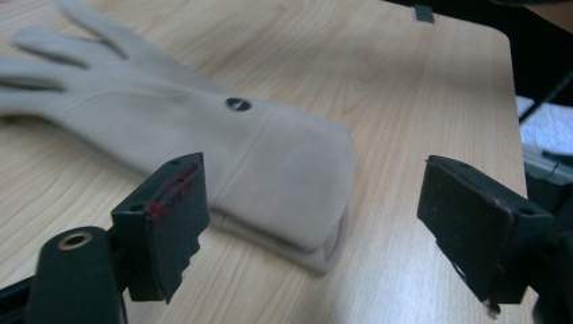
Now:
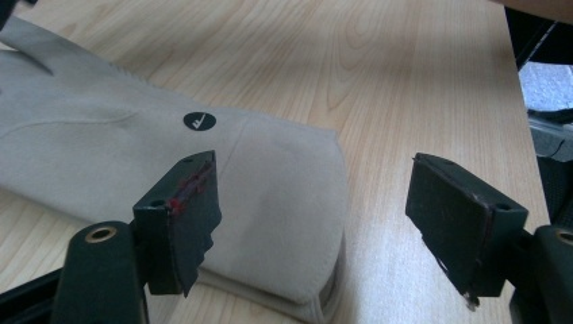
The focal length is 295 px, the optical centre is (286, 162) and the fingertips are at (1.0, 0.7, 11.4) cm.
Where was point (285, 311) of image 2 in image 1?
[295, 258]
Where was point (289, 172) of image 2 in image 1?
[308, 149]
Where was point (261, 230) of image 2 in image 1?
[281, 189]
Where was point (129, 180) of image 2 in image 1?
[178, 144]
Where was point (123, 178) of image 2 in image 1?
[174, 142]
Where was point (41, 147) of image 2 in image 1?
[117, 108]
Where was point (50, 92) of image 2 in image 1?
[126, 71]
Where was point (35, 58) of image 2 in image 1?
[116, 47]
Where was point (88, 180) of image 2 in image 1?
[149, 137]
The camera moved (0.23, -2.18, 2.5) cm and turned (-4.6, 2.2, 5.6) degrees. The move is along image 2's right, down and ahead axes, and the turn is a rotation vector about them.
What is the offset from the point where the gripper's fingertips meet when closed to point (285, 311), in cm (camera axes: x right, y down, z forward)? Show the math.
Match in image 1: (295, 258)
Lens distortion: small
Without the rotation = (295, 258) rotated by (4.6, -2.2, -5.6) degrees = (292, 232)
Parallax in y = 232 − 311 = -79 px
Pixels from centre = 232 − 162 = 70 px
Depth = (focal length × move down − pixels from centre × move ahead) ÷ parallax = (295 × (-2.18) − 70 × 2.5) ÷ (-79) = (-643.1 − 175) ÷ (-79) = -818.1 ÷ (-79) = 10.4 cm
Right of the camera = (x − centre x) × depth ÷ focal length = (285 − 286) × 10.4 ÷ 295 = 0.0 cm
Down from the camera = (y − centre y) × depth ÷ focal length = (311 − 162) × 10.4 ÷ 295 = 5.3 cm
Offset = (right, down, depth) − fingertips = (0.0, 5.3, 10.4) − (1.0, 0.7, 11.4) = (-1.0, 4.6, -1.0) cm
Between the fingers? no
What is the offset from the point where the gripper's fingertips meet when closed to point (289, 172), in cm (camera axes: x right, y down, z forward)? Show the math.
Match in image 1: (308, 149)
Lens distortion: small
Without the rotation = (308, 149) rotated by (4.6, -2.2, -5.6) degrees = (294, 124)
Parallax in y = 124 − 172 = -48 px
Pixels from centre = 124 − 162 = -38 px
Depth = (focal length × move down − pixels from centre × move ahead) ÷ parallax = (295 × (-2.18) − (-38) × 2.5) ÷ (-48) = (-643.1 − (-95)) ÷ (-48) = -548.1 ÷ (-48) = 11.4 cm
Right of the camera = (x − centre x) × depth ÷ focal length = (289 − 286) × 11.4 ÷ 295 = 0.1 cm
Down from the camera = (y − centre y) × depth ÷ focal length = (172 − 162) × 11.4 ÷ 295 = 0.4 cm
Offset = (right, down, depth) − fingertips = (0.1, 0.4, 11.4) − (1.0, 0.7, 11.4) = (-0.9, -0.3, 0.0) cm
Between the fingers? yes
